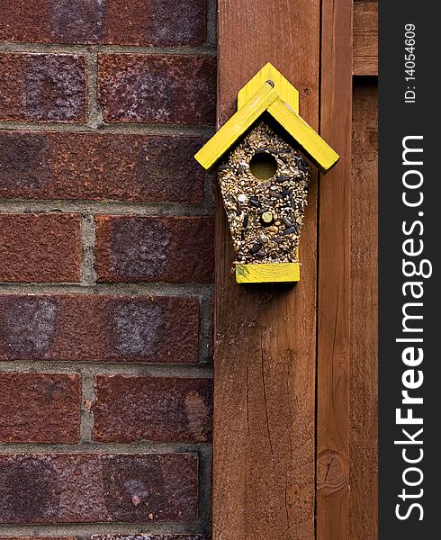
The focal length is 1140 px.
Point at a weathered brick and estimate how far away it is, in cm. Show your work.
Location: (152, 409)
Endpoints: (94, 408), (211, 410)
Size in the image = √((211 − 94)² + (410 − 408)²) = 117 px
True size ≈ 11.3 cm
Distance = focal length × true size / size in the image = 1140 × 11.3 / 117 = 110.1 cm
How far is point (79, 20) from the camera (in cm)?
110.5
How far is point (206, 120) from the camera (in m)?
1.103
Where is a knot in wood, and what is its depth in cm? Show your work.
Location: (332, 471)
Endpoints: (331, 450), (331, 492)
Size in the image = 492 − 450 = 42 px
True size ≈ 3.9 cm
Distance = focal length × true size / size in the image = 1140 × 3.9 / 42 = 105.9 cm
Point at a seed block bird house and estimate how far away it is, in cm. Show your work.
Location: (265, 175)
Endpoints: (265, 282), (267, 64)
Size in the image = √((267 − 265)² + (282 − 64)²) = 218 px
True size ≈ 19.1 cm
Distance = focal length × true size / size in the image = 1140 × 19.1 / 218 = 99.9 cm
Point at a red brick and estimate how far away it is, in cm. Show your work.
Location: (155, 248)
Endpoints: (96, 247), (212, 249)
Size in the image = √((212 − 96)² + (249 − 247)²) = 116 px
True size ≈ 11.1 cm
Distance = focal length × true size / size in the image = 1140 × 11.1 / 116 = 109.1 cm
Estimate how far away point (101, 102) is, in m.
1.103
